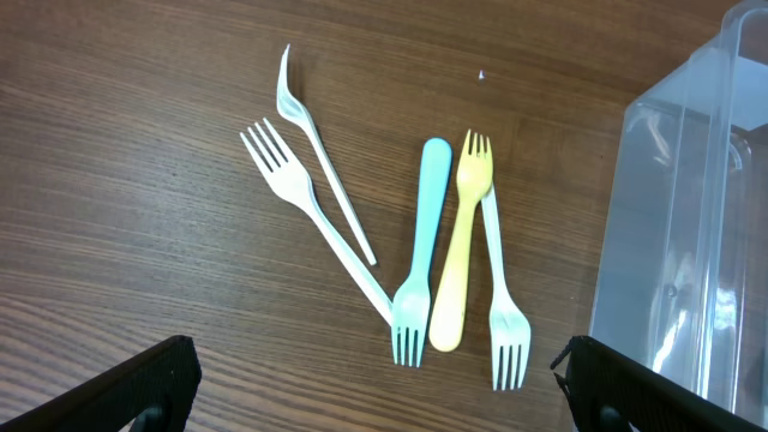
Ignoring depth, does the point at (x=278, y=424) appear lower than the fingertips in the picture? Yep.
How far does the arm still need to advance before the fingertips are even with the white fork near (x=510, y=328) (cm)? 13.1 cm along the approach axis.
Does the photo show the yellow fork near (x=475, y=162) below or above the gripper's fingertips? In the photo, the yellow fork near (x=475, y=162) is above the gripper's fingertips.
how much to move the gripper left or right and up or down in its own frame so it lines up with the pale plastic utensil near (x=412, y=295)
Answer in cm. You'd move 1.9 cm right and 9.0 cm down.
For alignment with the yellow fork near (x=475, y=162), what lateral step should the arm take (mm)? Close to 66 mm right.
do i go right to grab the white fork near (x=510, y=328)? Yep.
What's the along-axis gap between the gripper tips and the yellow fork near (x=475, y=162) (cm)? That'd be 20.1 cm.
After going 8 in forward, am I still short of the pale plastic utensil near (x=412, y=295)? Nope.
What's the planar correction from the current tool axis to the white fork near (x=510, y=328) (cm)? It's 8.5 cm right and 11.0 cm down.
